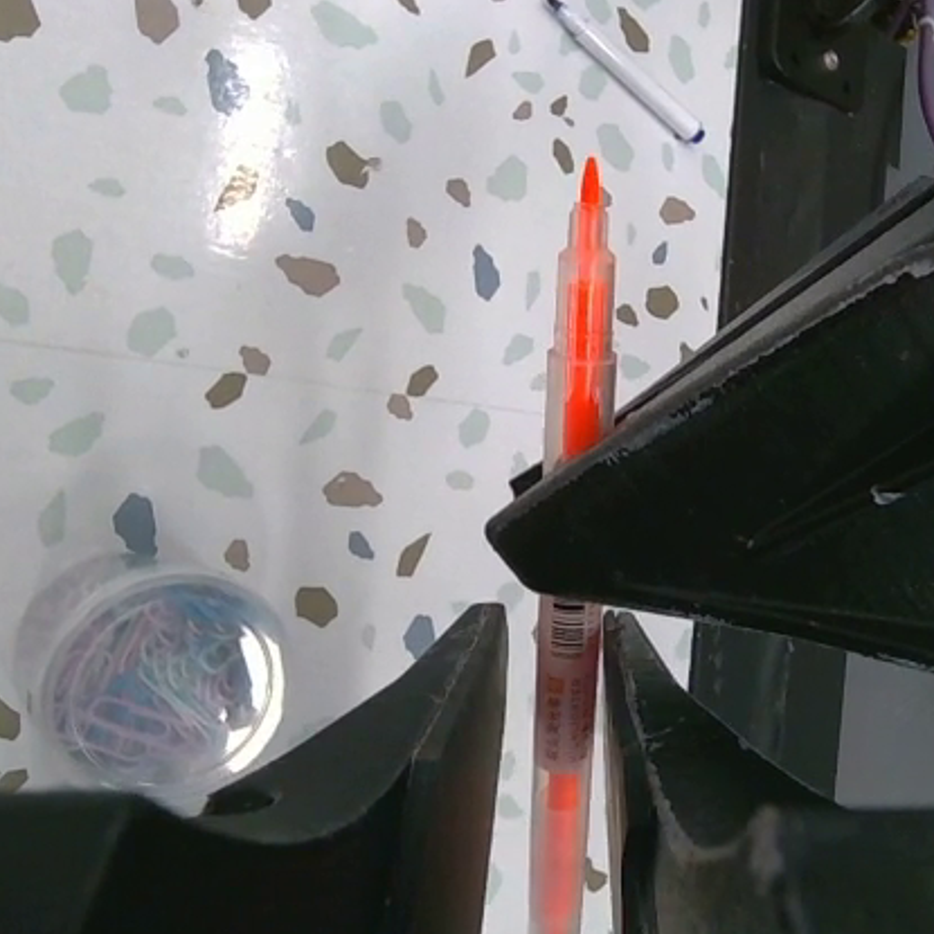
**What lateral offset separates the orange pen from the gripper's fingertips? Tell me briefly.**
From here, 0.6 cm right.

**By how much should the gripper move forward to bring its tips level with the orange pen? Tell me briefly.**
Close to 1.3 cm.

